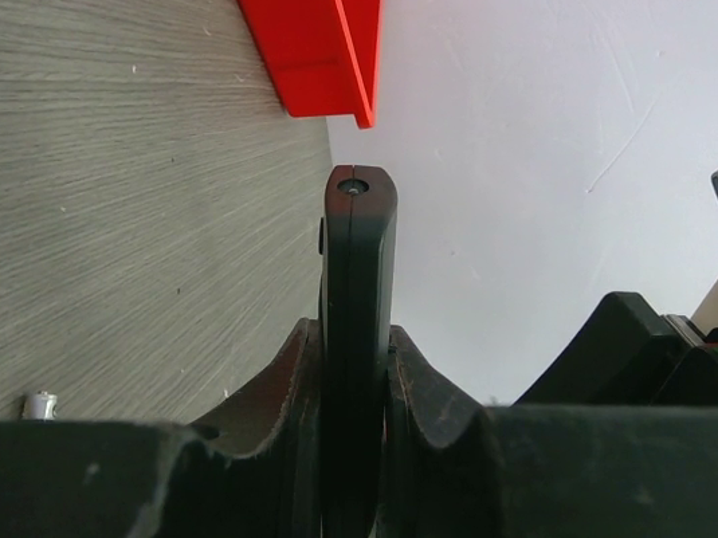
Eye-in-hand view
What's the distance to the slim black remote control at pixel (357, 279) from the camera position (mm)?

Roughly 91 millimeters.

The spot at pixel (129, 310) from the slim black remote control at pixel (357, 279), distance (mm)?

Roughly 188 millimeters.

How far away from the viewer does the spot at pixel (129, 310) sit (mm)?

Roughly 245 millimeters.

